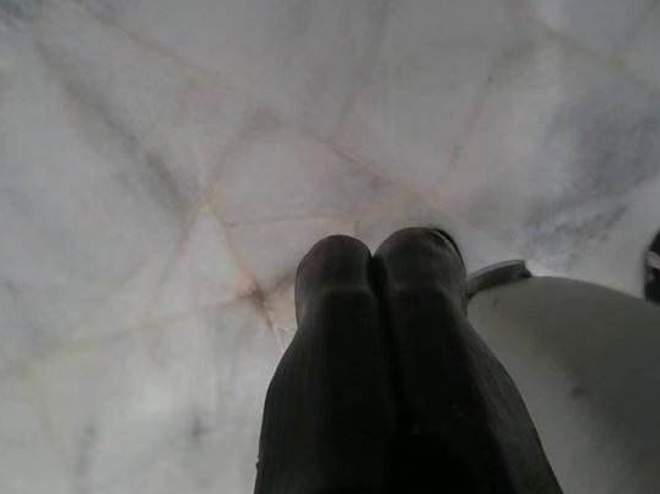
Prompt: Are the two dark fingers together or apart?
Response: Together

Prompt: From this vantage point, how far off is pixel (170,477)? Reply in plain English.
Response: 66.3 cm, roughly.

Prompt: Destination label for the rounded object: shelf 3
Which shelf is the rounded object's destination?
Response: Shelf 3

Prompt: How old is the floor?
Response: Can't tell from the photo

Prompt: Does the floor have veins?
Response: Yes, it does

Prompt: Would you say pixel (151,436) is behind pixel (364,301), depth-wise, from the camera's view? Answer yes or no.
Response: Yes

Prompt: Would the pale marble floor at pixel (127,191) be more than 29 cm from the camera in this shot? Answer yes or no.
Response: Yes

